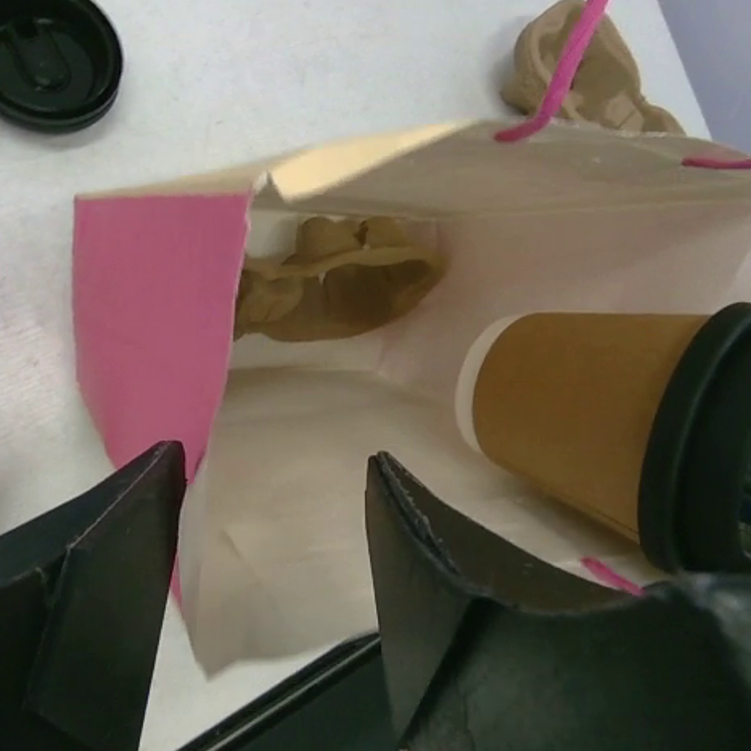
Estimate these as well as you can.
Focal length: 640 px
From the hand's current position, the takeout coffee at (663, 425) is to the right.
Only counting the approach direction, the takeout coffee at (663, 425) is forward of the fingertip plane by 1.9 cm.
Distance from the fingertips to the black lid at (42, 55): 34.3 cm.
